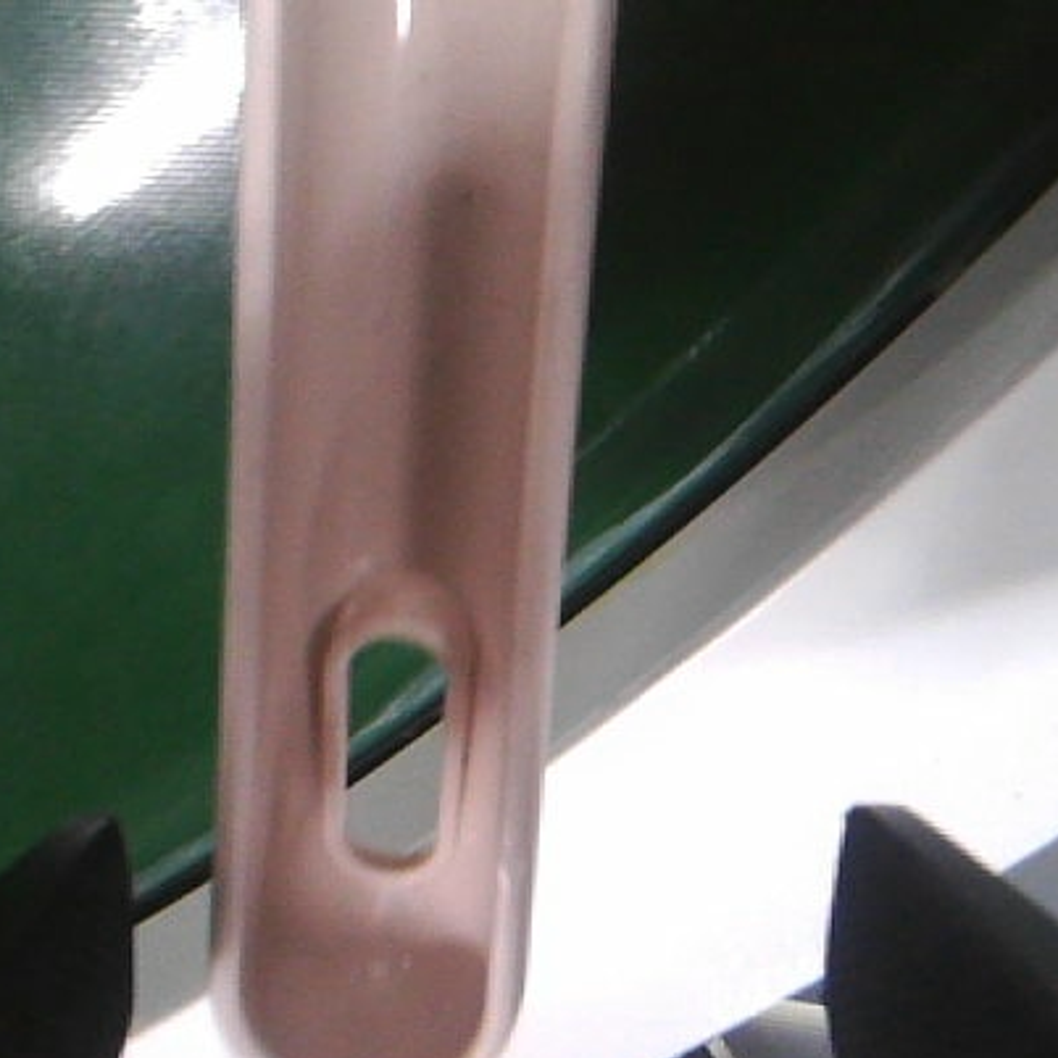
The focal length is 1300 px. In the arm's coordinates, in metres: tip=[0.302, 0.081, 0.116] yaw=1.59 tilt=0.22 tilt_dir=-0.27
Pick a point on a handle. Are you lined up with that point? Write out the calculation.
Handle: at (422, 132)
Spot straight below the gripper: (489, 897)
Offset right in the picture: about -0.008 m
Offset up in the picture: about 0.063 m
Picture right, in the arm's axes = (cos(yaw), sin(yaw)) = (cos(1.59), sin(1.59)) = (-0.019, 1.000)
Picture up, in the arm's axes = (-sin(yaw), cos(yaw)) = (-1.000, -0.019)
Move = offset right * picture right + offset up * picture up = -0.008 * (-0.019, 1.000) + 0.063 * (-1.000, -0.019) = (-0.063, -0.009) m
Target = tip + move = (0.302, 0.081) + (-0.063, -0.009) = (0.239, 0.072) m
Length of the move = sqrt((-0.063)^2 + (-0.009)^2) = 0.064 m
Lined up (within 0.02 m)? 0.064 >= 0.02, so no
